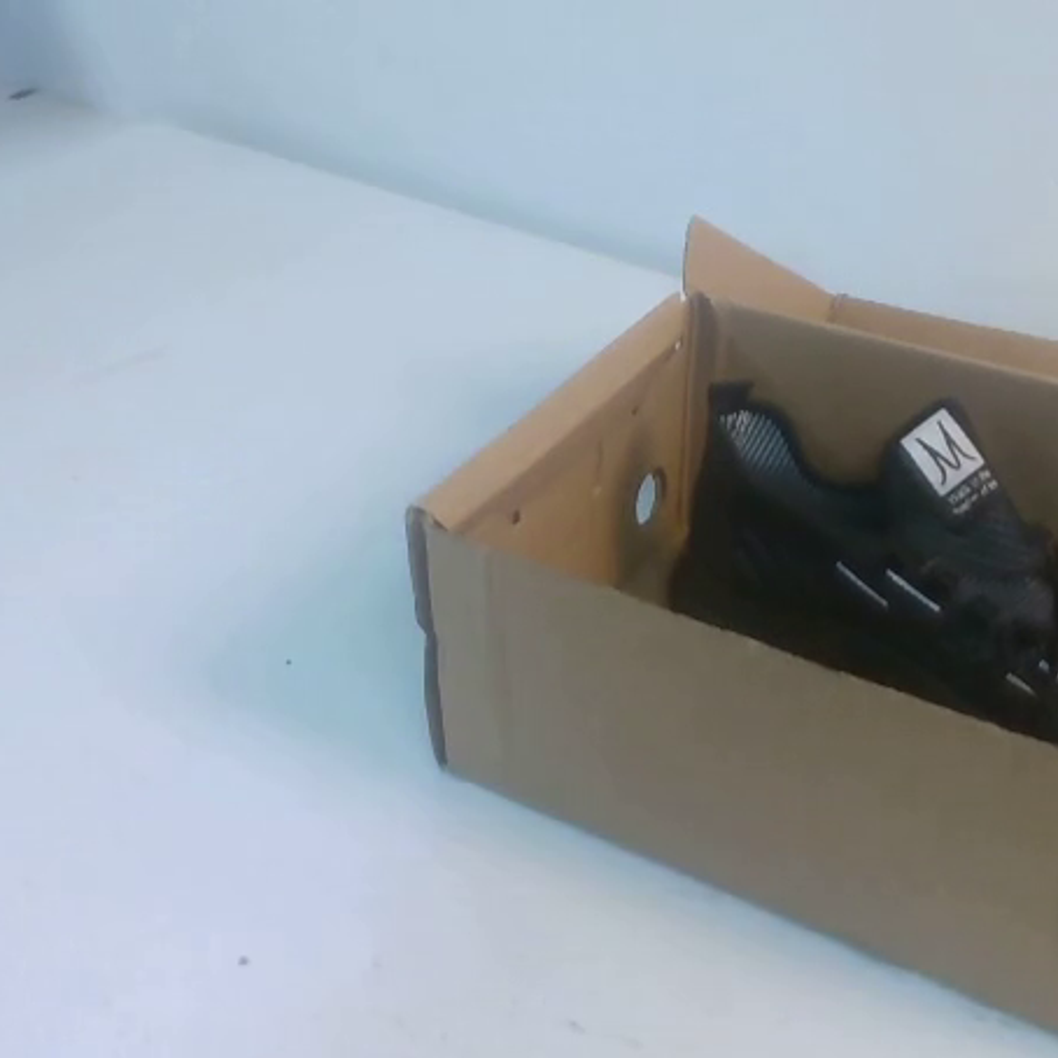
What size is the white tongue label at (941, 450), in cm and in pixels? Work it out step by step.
Real size ≈ 3.8 cm
Edges: (920, 422), (978, 498)
Size in the image = √((978 - 920)² + (498 - 422)²) = 96 px
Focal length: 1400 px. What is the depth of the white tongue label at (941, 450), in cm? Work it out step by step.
Distance = focal length · real size / size in the image = 1400 · 3.8 / 96 = 55.4 cm
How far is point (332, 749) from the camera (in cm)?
57.3
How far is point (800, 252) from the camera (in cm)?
89.5
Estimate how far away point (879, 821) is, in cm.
45.2
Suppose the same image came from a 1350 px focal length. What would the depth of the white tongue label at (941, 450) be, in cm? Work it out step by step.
Distance = focal length · real size / size in the image = 1350 · 3.8 / 96 = 53.4 cm
